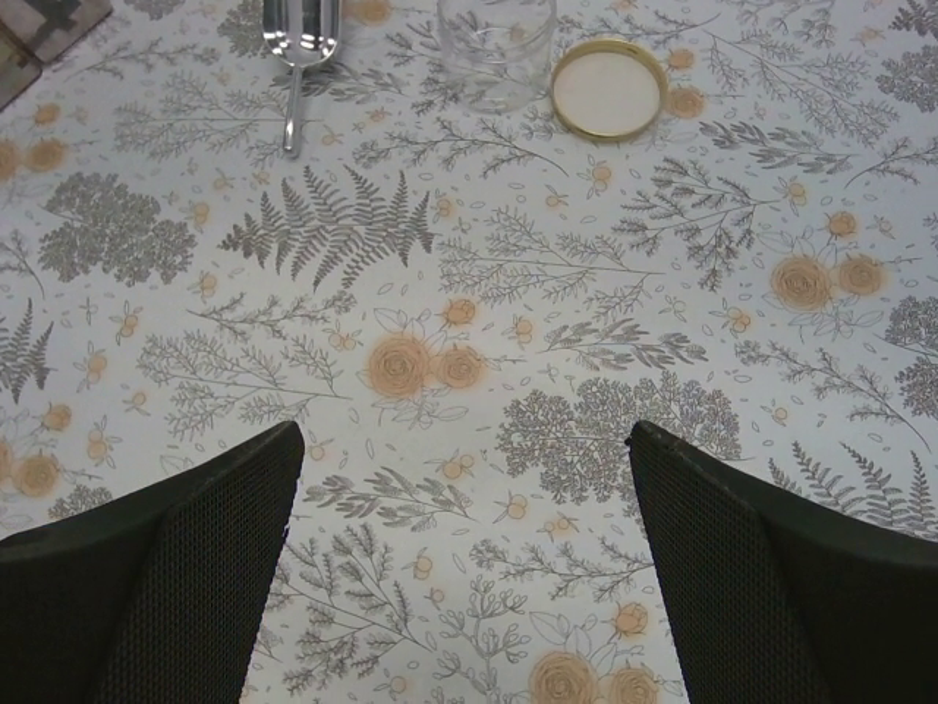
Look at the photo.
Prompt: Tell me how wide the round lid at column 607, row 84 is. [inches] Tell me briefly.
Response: Around 3.4in, I'd say.

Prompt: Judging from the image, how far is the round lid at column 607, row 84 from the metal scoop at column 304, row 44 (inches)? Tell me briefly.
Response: Somewhere around 9.0in.

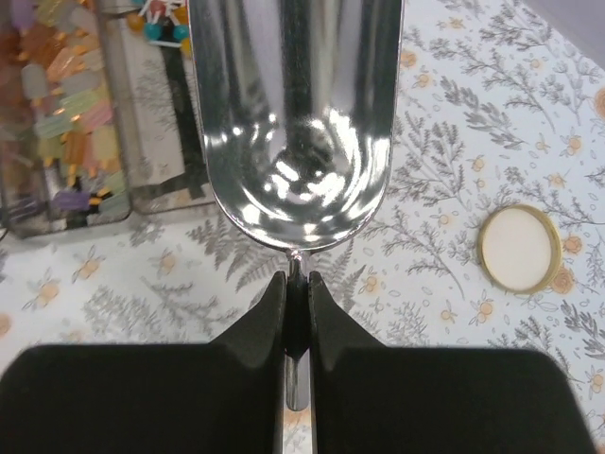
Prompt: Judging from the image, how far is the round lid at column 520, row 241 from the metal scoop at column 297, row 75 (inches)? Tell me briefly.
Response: Somewhere around 13.1in.

